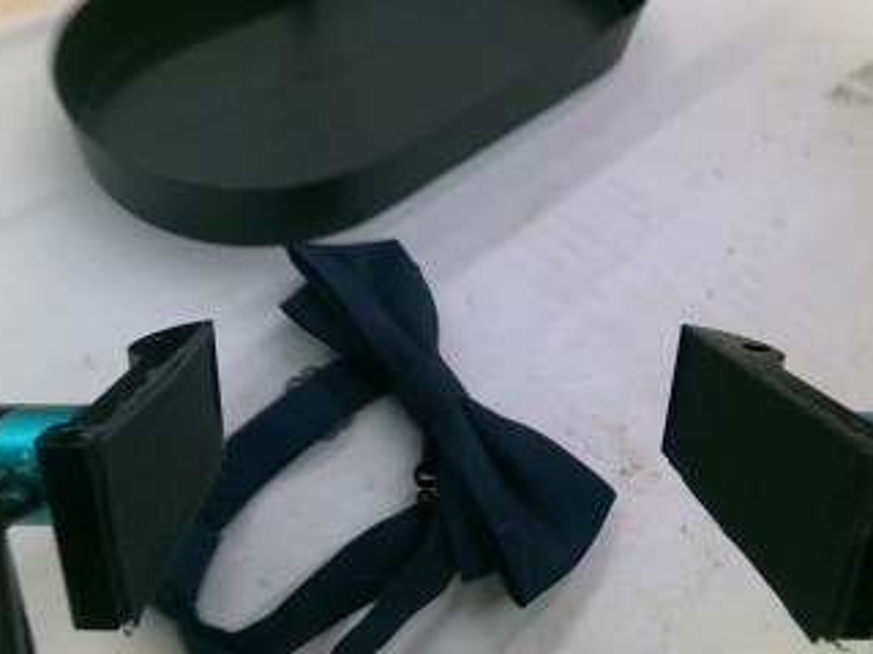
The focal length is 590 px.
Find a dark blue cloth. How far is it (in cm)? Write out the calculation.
Location: (506, 513)
Edge pixels: (242, 426), (579, 555)
Size in pixels = √((579 − 242)² + (555 − 426)²) = 361 px
True size ≈ 9.9 cm
Depth = focal length × true size ÷ size in pixels = 590 × 9.9 ÷ 361 = 16.2 cm
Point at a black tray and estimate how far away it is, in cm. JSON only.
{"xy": [271, 115], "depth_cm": 25.6}
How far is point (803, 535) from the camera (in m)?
0.071
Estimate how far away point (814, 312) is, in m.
0.223
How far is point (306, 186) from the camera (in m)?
0.196
